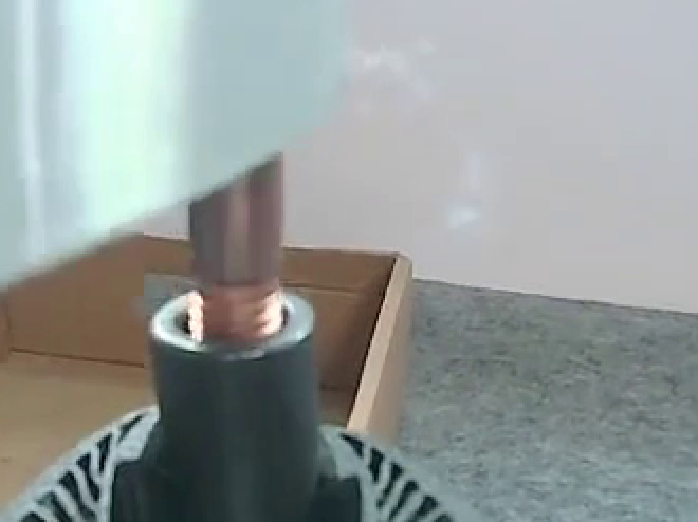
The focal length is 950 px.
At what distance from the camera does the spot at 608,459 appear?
37.1 cm
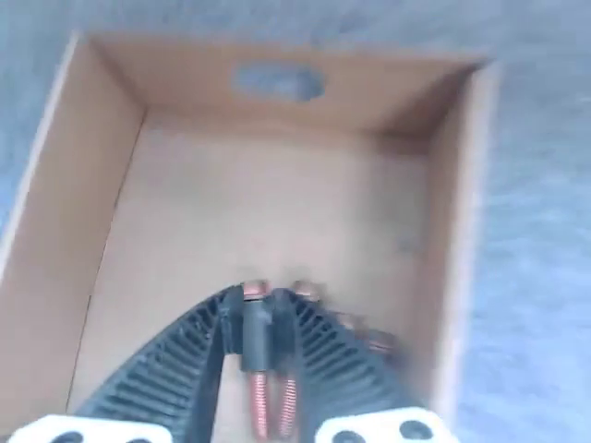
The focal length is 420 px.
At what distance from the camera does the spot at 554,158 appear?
21.9 cm
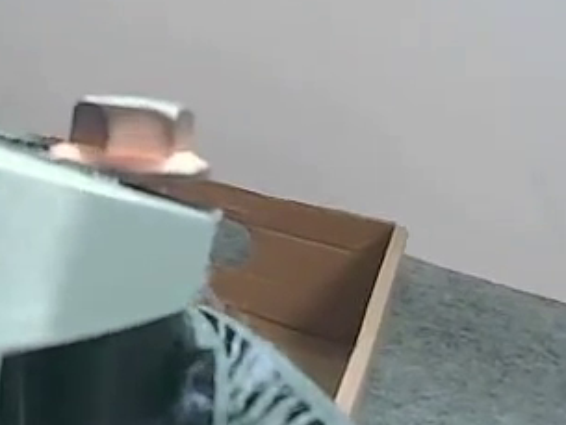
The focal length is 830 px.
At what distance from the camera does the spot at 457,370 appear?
41.6 cm
